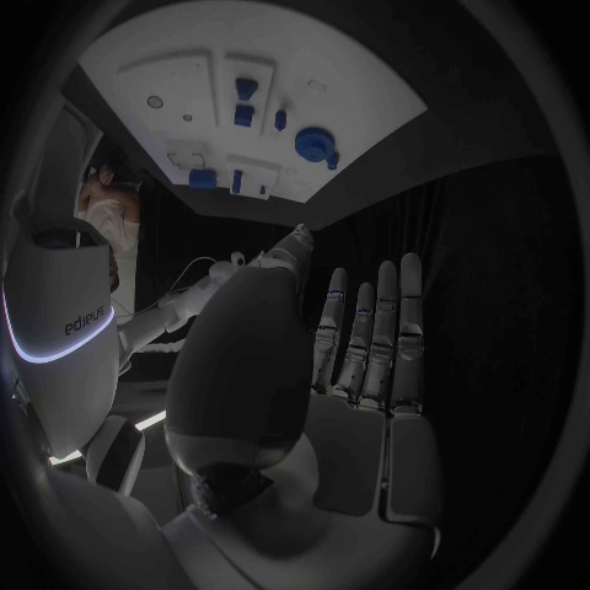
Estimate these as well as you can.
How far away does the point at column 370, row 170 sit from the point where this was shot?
Roughly 25 cm
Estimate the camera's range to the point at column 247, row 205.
Roughly 51 cm
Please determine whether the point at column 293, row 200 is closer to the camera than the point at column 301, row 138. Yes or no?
No
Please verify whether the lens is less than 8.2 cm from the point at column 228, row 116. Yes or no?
No
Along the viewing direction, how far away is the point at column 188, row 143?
Roughly 19 cm
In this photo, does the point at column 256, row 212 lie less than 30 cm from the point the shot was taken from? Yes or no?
No
